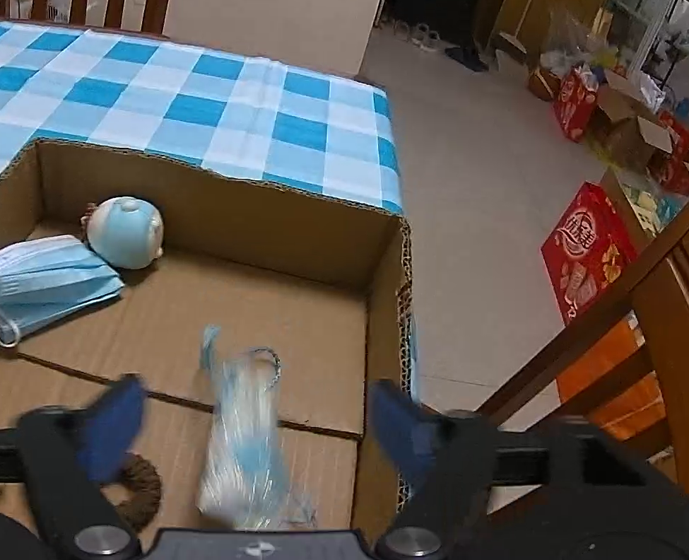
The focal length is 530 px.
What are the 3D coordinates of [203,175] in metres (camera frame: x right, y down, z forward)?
(-0.085, -0.064, 0.306)

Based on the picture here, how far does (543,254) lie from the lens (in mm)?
1813

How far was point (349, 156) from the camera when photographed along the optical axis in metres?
0.504

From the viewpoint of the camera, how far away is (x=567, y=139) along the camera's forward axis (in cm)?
270.5

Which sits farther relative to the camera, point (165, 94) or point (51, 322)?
point (165, 94)

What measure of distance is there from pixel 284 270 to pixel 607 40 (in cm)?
385.4

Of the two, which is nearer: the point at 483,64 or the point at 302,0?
the point at 302,0

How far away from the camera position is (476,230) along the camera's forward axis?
71.12 inches

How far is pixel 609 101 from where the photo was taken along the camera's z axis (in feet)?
8.375

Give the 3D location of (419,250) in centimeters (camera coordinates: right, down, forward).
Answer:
(23.6, -9.1, 164.4)

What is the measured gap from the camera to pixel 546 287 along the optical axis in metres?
1.714

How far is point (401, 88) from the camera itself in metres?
2.467

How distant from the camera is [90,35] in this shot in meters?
0.559

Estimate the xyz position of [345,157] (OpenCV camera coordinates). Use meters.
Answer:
(0.002, -0.118, 0.502)

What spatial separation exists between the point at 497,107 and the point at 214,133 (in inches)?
99.95

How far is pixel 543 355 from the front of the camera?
622 millimetres

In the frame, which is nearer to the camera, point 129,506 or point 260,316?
point 129,506

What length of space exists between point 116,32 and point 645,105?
120.11 inches

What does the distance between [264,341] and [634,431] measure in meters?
1.277

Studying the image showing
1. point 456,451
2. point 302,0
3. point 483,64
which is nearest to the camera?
point 456,451

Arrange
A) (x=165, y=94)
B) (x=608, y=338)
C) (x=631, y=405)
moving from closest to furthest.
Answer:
(x=165, y=94) → (x=631, y=405) → (x=608, y=338)

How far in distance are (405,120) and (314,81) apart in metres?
1.721

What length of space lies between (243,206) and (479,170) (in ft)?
6.367
